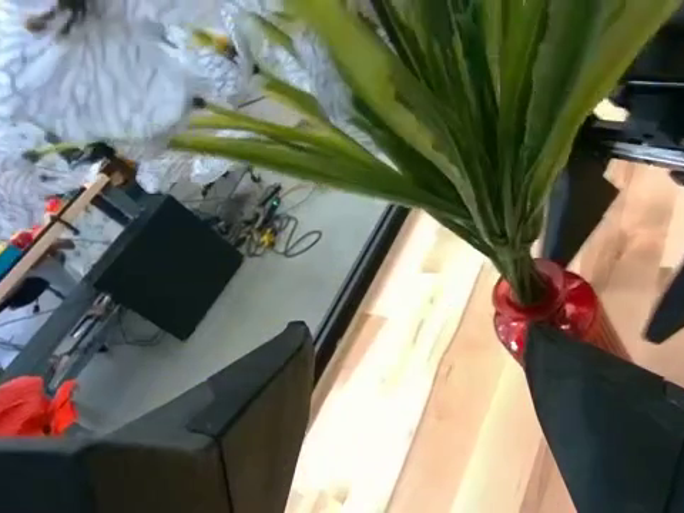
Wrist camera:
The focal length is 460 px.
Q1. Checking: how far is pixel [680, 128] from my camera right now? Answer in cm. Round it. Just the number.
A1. 19

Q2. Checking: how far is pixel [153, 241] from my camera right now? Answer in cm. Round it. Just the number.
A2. 242

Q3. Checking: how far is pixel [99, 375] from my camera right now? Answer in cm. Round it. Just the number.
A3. 301

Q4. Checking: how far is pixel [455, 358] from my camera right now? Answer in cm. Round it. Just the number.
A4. 37

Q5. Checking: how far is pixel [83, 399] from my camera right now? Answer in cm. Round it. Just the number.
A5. 292

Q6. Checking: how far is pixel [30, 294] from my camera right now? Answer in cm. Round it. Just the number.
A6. 259

